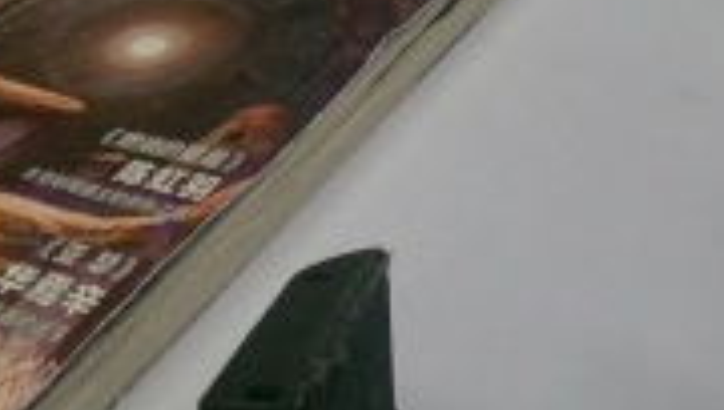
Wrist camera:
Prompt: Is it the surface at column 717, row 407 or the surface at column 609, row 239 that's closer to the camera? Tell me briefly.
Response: The surface at column 717, row 407, by the look of it.

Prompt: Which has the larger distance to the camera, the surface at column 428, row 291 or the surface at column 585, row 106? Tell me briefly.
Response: It's the surface at column 585, row 106.

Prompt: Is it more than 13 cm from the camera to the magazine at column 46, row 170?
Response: yes

